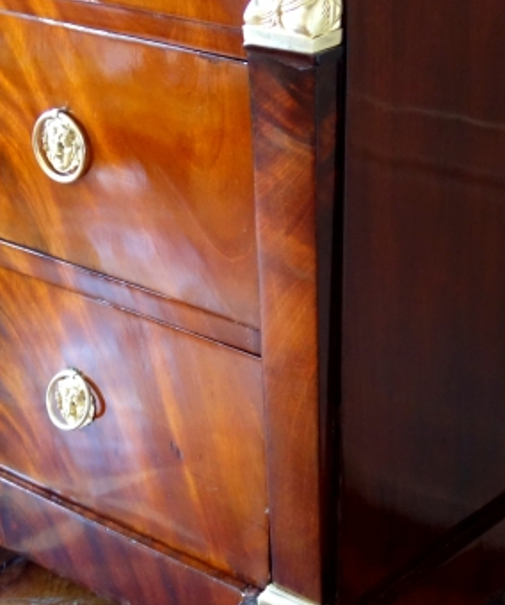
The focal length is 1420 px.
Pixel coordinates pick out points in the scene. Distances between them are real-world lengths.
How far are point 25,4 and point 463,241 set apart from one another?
1.01 ft

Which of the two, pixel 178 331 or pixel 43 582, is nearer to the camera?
pixel 178 331

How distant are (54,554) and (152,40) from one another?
0.42 m

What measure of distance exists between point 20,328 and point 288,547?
10.2 inches

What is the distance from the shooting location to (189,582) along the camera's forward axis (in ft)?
3.10

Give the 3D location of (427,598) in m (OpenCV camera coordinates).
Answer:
(0.12, 0.20, 0.95)

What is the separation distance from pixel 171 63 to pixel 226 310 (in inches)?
5.9

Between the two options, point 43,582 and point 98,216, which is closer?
point 98,216

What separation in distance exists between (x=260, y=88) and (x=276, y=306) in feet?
0.43

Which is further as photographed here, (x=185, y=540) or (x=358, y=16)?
(x=185, y=540)

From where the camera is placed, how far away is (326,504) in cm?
84

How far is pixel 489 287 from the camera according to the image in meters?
0.92

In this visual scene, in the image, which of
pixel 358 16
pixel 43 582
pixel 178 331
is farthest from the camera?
pixel 43 582

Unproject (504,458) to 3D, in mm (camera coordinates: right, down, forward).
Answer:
(176, 109, 995)

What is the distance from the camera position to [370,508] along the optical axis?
2.88 ft

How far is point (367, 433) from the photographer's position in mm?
853

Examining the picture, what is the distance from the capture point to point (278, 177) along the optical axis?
2.48 feet

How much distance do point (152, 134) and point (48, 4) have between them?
0.11 metres

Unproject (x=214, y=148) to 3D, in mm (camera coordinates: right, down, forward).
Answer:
(-22, -87, 803)

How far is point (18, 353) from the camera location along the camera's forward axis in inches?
39.6

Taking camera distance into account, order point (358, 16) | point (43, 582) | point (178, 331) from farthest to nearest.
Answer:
point (43, 582), point (178, 331), point (358, 16)

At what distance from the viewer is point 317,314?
0.78 meters

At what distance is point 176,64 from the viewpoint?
80cm
